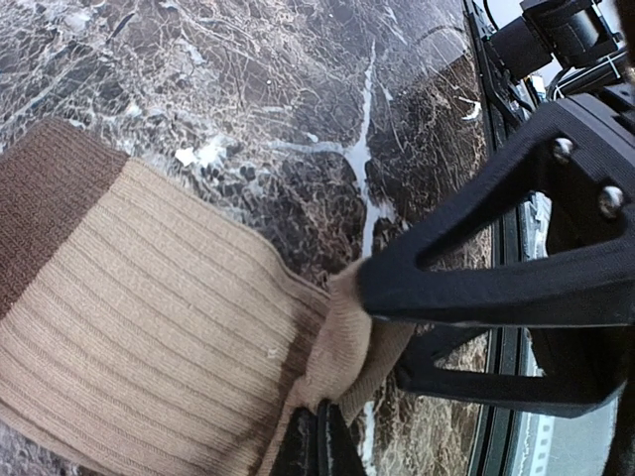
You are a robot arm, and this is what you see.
The distance between the lens and the surface at (480, 291) is 2.7 inches.
The direct distance between the surface at (187, 91) and the surface at (477, 43) works out to 14.2 inches.
Between the surface at (187, 91) and the surface at (45, 341), the more distant from the lens is the surface at (187, 91).
In this photo, of the surface at (555, 455) and the surface at (414, 457), the one closer to the camera is the surface at (414, 457).
Between the surface at (477, 43) and the surface at (504, 133), the one lying at greater depth is the surface at (477, 43).
The Euclidean distance from the surface at (504, 133) to the surface at (480, 291) measures 10.6 inches.
distance from the surface at (414, 457) to the surface at (555, 455) is roughly 7.6 inches
